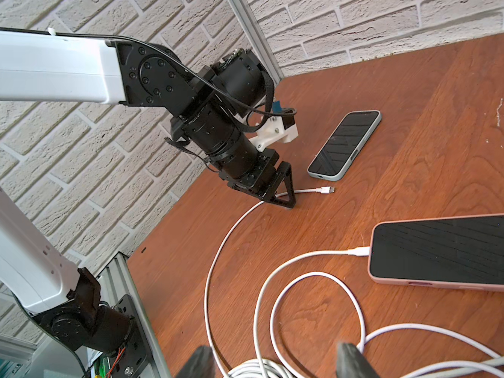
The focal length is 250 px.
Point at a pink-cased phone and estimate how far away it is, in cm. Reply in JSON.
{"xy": [460, 248], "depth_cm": 25.6}
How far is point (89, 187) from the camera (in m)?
0.634
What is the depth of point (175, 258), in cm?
54.4
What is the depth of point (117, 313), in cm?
45.4
